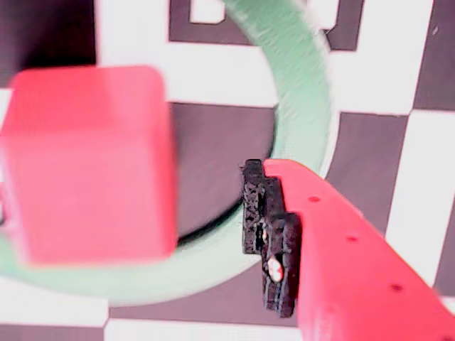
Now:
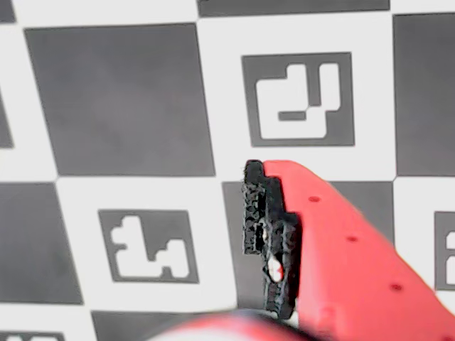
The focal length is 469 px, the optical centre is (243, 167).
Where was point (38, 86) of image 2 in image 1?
out of view
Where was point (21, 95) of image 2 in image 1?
out of view
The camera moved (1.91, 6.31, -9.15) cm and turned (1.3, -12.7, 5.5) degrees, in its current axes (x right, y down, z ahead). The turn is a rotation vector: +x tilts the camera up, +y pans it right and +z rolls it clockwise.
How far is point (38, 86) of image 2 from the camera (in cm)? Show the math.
Same point in image 1: out of view, so can't triangulate
Depth ≈ 26.6 cm
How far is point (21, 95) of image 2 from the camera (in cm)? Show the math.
Same point in image 1: out of view, so can't triangulate
Depth ≈ 27.0 cm
